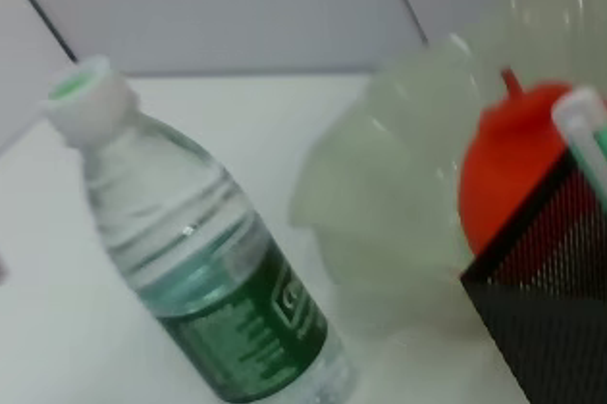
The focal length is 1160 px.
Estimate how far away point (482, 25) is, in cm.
58.8
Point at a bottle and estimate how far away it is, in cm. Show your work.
Pixel: (222, 293)
Opposite edges: (135, 292), (252, 204)
Size in the image = sqrt((252 - 135)**2 + (292 - 204)**2) = 146 px
Physical size ~ 5.8 cm
Distance = focal length * physical size / size in the image = 1160 * 5.8 / 146 = 46.1 cm
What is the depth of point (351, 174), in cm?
56.1
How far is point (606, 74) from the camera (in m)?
0.557
